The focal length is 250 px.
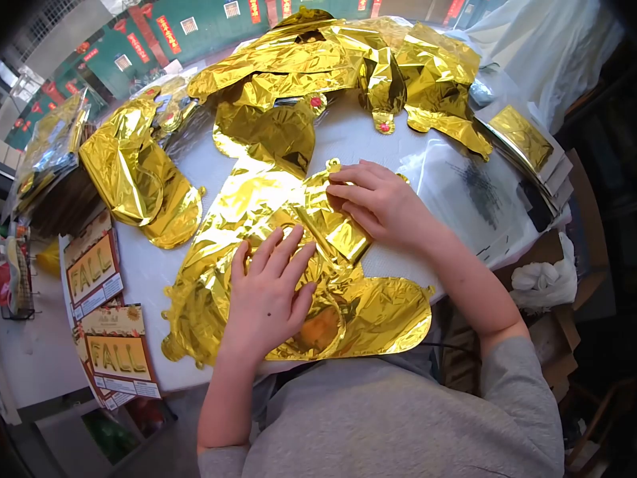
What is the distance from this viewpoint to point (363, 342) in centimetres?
31.0

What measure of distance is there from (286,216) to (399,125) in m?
0.251

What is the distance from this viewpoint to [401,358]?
42.0 cm

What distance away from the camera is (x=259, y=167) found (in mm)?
353

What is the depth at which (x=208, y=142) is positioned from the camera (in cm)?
35.8

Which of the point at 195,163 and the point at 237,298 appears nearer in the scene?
the point at 237,298

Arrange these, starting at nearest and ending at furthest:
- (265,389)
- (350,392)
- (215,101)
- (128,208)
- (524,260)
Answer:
1. (350,392)
2. (128,208)
3. (215,101)
4. (265,389)
5. (524,260)

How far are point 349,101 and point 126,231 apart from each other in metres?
0.452

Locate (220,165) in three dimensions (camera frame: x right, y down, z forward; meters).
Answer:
(-0.156, -0.119, 0.356)

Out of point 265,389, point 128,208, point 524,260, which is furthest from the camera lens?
point 524,260

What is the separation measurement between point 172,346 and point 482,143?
25.20 inches

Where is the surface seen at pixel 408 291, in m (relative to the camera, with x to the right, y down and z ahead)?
(0.128, 0.074, 0.325)

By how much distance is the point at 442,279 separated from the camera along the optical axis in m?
0.306

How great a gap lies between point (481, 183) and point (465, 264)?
178 millimetres

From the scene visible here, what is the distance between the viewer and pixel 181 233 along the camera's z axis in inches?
13.03

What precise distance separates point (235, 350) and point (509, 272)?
29.23 inches

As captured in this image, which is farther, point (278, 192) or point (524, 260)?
point (524, 260)

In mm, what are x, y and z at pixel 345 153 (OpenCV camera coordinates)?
(41, -133, 364)

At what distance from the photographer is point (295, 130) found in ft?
1.059

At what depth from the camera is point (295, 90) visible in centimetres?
32.3

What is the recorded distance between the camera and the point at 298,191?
0.347m

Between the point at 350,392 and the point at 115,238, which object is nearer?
the point at 350,392

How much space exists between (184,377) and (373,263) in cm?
33.7
